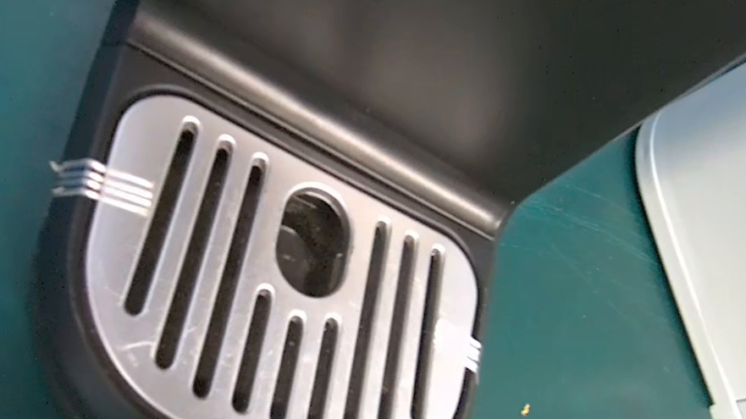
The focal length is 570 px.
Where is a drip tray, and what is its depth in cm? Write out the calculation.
Pixel: (282, 305)
Endpoints: (94, 215), (459, 407)
Apparent size = sqrt((459 - 94)**2 + (407 - 215)**2) = 412 px
Real size ~ 10.0 cm
Distance from the camera = focal length * real size / apparent size = 570 * 10.0 / 412 = 13.8 cm
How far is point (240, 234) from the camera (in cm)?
13.7
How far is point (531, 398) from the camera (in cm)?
18.3
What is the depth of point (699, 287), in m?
0.21
